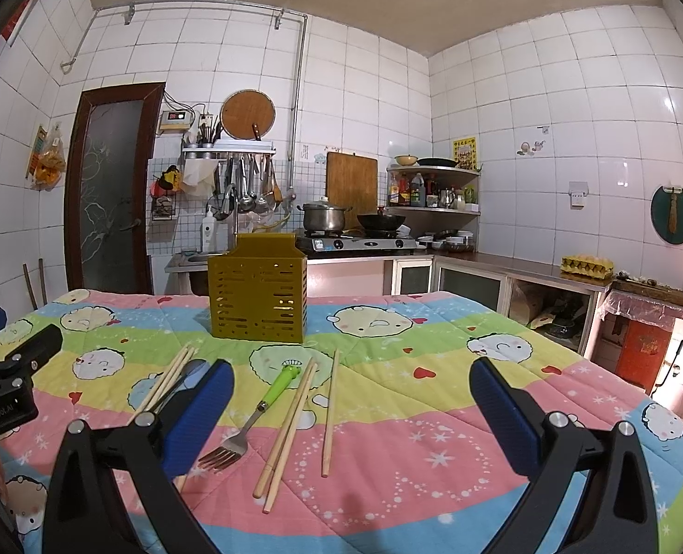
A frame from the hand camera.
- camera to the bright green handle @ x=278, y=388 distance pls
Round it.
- Roughly 29 cm from the viewpoint.
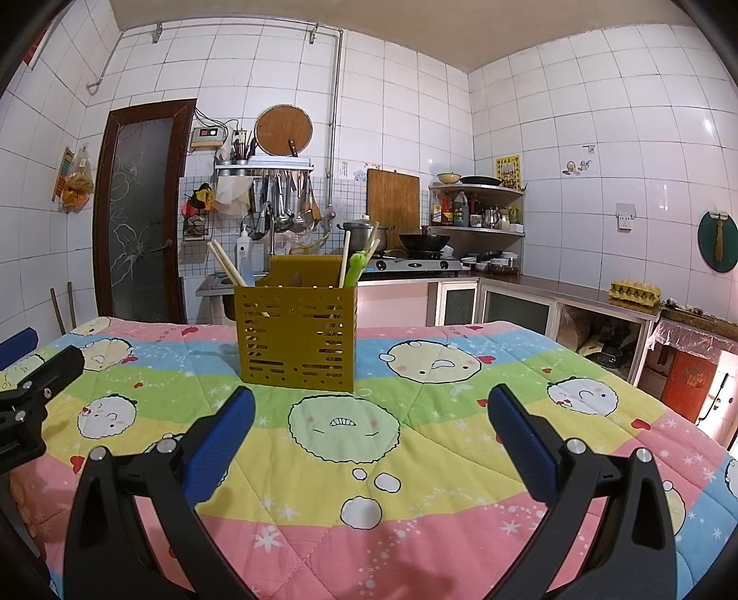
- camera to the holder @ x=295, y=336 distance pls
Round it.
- Roughly 33 cm from the viewpoint.
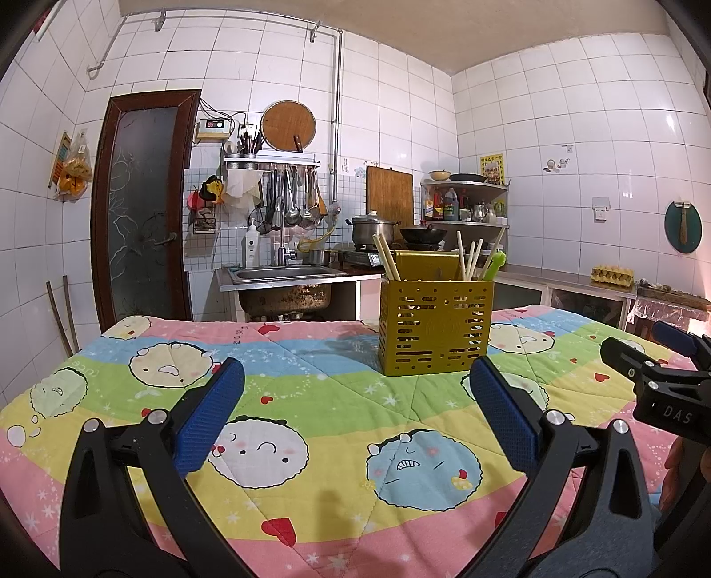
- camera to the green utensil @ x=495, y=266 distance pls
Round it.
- Roughly 34 cm from the viewpoint.
